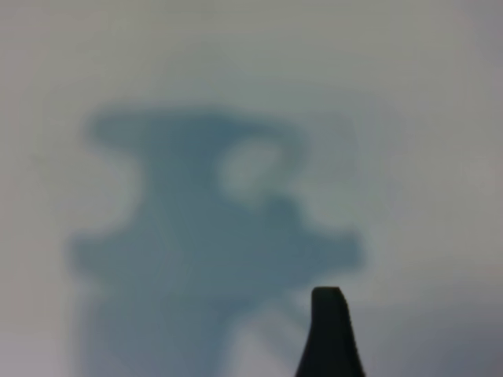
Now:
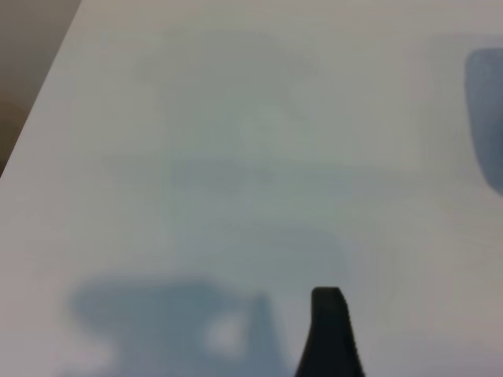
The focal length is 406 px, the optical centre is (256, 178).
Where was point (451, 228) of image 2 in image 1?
[490, 158]
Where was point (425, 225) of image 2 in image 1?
[460, 155]
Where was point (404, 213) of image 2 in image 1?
[436, 140]
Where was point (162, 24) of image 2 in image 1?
out of view
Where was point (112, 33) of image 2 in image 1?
out of view
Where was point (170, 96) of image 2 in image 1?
out of view
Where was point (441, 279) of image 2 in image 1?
[471, 219]
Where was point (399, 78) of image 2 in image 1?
out of view
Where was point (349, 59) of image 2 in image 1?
out of view
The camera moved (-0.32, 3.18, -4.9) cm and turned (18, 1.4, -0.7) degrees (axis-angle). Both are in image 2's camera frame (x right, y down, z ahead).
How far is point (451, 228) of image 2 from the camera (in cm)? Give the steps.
Same point in image 1: (490, 158)
Lens distortion: small
Corrected for the turn = (490, 158) rotated by (-18, -1.4, 0.7) degrees = (484, 290)
Disparity in y = 290 - 228 = 62 px
Pixels from centre = 290 - 178 = 112 px
Depth = (focal length * move down - pixels from centre * move ahead) / disparity = (406 * 3.18 - 112 * (-4.9)) / 62 = (1291.08 - (-548.8)) / 62 = 1839.88 / 62 = 29.7 cm
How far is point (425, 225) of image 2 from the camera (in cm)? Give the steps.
Same point in image 1: (460, 155)
Lens distortion: small
Corrected for the turn = (460, 155) rotated by (-18, -1.4, 0.7) degrees = (454, 287)
Disparity in y = 287 - 225 = 62 px
Pixels from centre = 287 - 178 = 109 px
Depth = (focal length * move down - pixels from centre * move ahead) / disparity = (406 * 3.18 - 109 * (-4.9)) / 62 = (1291.08 - (-534.1)) / 62 = 1825.18 / 62 = 29.4 cm
